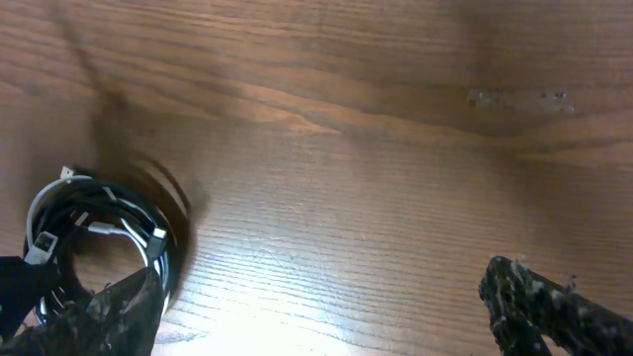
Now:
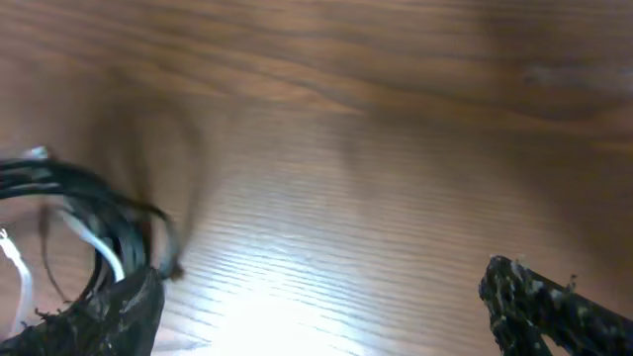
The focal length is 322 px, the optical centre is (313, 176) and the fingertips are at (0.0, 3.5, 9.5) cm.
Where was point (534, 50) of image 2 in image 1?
[475, 79]
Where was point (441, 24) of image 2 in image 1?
[400, 57]
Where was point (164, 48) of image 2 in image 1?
[159, 76]
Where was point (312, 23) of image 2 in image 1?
[290, 55]
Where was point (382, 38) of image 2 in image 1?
[351, 68]
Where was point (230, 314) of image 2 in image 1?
[225, 308]
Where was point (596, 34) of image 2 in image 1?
[522, 65]
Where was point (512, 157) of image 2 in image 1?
[463, 167]
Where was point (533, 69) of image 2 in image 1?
[473, 93]
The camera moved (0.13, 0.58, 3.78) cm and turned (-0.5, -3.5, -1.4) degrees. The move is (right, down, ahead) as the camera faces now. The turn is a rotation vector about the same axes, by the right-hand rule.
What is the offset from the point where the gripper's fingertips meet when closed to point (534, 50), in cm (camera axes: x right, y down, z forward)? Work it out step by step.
In image 1: (475, 79)
Lens distortion: small
With the camera's turn undone = (475, 79) rotated by (0.5, 3.5, 1.4) degrees = (503, 77)
Shift in x = 503 - 534 = -31 px
Pixels from centre = 503 - 313 = 190 px
Depth = (focal length * move right - pixels from centre * move ahead) / shift = (322 * 0.13 - 190 * 3.78) / (-31) = (41.86 - 718.2) / (-31) = -676.34 / (-31) = 21.8 cm
Right of the camera: about 15.2 cm
Down from the camera: about -8.6 cm
Offset = (right, down, depth) - fingertips = (15.2, -8.6, 21.8) - (0.0, 3.5, 9.5) = (15.2, -12.1, 12.3) cm
Would closing now pinch that exact spot? no
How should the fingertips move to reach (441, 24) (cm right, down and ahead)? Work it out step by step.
In image 1: (400, 57)
Lens distortion: small
With the camera's turn undone = (400, 57) rotated by (0.5, 3.5, 1.4) degrees = (425, 54)
Shift in y = 54 - 24 = 30 px
Pixels from centre = 54 - 176 = -122 px
Depth = (focal length * move down - pixels from centre * move ahead) / shift = (322 * 0.58 - (-122) * 3.78) / 30 = (186.76 - (-461.16)) / 30 = 647.92 / 30 = 21.6 cm
Right of the camera: about 8.7 cm
Down from the camera: about -10.3 cm
Offset = (right, down, depth) - fingertips = (8.7, -10.3, 21.6) - (0.0, 3.5, 9.5) = (8.7, -13.8, 12.1) cm
Would closing now pinch that exact spot? no
